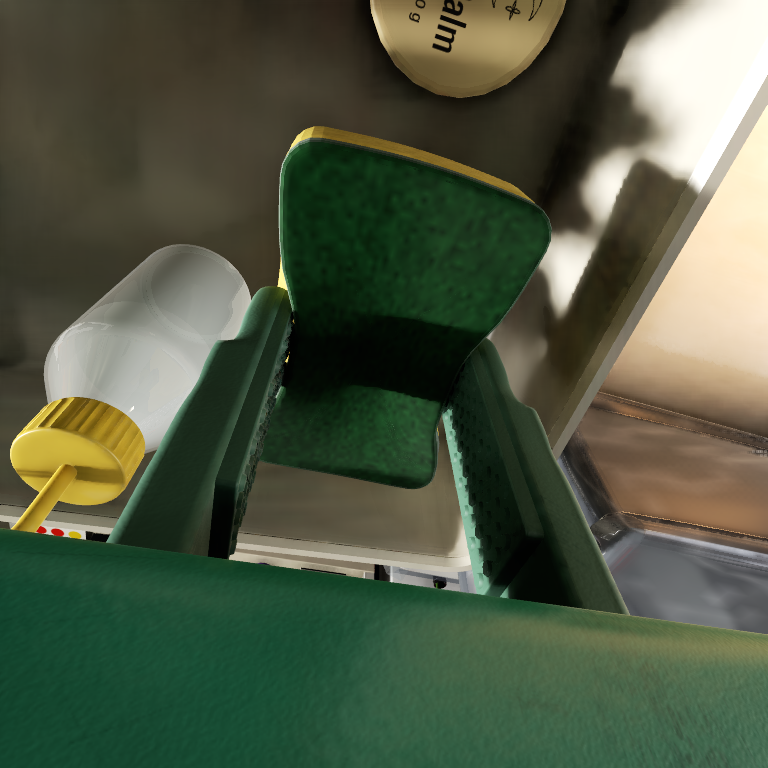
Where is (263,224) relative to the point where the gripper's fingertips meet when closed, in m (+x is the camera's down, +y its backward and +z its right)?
(-0.057, -0.072, -0.053)

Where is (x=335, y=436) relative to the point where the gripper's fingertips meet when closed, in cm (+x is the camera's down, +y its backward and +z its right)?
(3.4, 0.2, -1.1)

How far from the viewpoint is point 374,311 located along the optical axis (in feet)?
0.39

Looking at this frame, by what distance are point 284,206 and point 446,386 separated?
0.06m

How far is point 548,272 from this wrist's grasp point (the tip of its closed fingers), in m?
0.09

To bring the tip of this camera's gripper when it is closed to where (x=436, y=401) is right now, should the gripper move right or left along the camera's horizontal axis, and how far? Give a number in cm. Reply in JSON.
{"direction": "right", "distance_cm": 1.8}

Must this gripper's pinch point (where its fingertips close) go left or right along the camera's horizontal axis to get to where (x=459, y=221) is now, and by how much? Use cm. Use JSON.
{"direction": "right", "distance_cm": 2.1}

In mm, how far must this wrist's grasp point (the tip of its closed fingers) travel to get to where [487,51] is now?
105

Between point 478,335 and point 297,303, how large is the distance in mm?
46

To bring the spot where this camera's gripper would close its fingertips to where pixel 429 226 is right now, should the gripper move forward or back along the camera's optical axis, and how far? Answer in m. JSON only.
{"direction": "back", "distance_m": 0.039}

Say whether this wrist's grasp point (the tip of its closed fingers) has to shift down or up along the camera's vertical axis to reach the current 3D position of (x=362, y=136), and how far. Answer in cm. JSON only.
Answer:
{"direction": "up", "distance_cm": 4.5}

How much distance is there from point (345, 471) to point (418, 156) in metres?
0.10

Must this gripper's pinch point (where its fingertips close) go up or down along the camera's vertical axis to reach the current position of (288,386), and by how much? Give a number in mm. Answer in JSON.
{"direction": "down", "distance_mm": 18}

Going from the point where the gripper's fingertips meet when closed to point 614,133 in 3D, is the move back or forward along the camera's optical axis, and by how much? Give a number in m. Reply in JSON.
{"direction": "forward", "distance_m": 0.019}

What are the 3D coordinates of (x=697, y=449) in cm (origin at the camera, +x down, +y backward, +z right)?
(4.4, -31.0, 20.9)

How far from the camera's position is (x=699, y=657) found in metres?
0.05

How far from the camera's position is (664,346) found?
0.32 meters

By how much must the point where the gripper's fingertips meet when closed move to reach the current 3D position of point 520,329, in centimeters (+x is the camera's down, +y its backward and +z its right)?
(-0.8, -7.0, 6.7)

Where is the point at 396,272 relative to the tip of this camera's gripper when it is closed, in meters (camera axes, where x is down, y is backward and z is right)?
(-0.009, 0.032, 0.007)

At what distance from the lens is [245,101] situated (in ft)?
0.62
